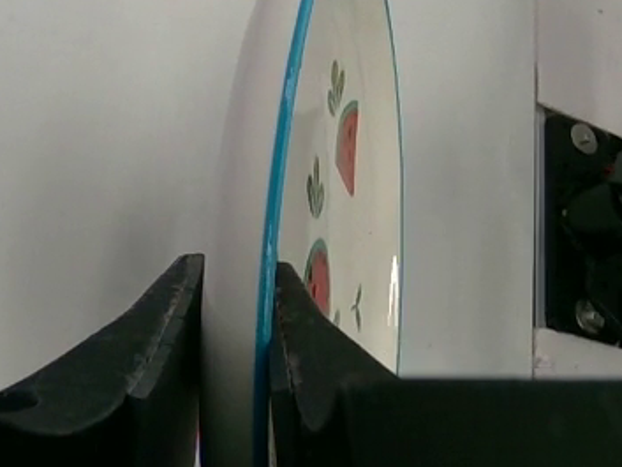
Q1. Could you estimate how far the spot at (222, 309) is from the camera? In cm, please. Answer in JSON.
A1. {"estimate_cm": 10.8}

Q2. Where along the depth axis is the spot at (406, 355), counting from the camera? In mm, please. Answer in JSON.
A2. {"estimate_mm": 504}

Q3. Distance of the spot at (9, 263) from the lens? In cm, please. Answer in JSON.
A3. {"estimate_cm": 40.1}

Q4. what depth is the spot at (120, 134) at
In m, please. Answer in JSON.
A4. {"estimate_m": 0.455}

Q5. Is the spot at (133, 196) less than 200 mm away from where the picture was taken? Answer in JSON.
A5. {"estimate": false}

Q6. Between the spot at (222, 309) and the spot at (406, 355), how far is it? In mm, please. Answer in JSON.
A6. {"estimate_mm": 411}

